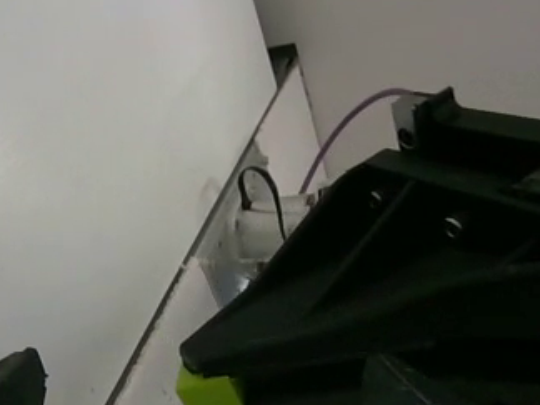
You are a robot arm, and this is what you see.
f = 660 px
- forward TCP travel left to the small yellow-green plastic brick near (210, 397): 0.3 in.
